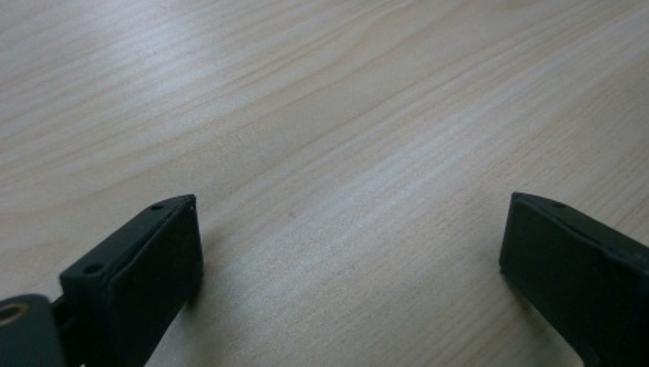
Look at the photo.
closer to camera (the spot at pixel x=358, y=175 vs the spot at pixel x=590, y=265): the spot at pixel x=590, y=265
further back: the spot at pixel x=84, y=110 or the spot at pixel x=441, y=302: the spot at pixel x=84, y=110
true distance the spot at pixel x=205, y=92 to the spot at pixel x=84, y=110: 0.046 m
the spot at pixel x=216, y=181 depth from viewpoint: 0.114 m
the spot at pixel x=205, y=92 depth from viewpoint: 0.132 m
camera-to-spot at pixel x=204, y=239 distance: 0.105 m
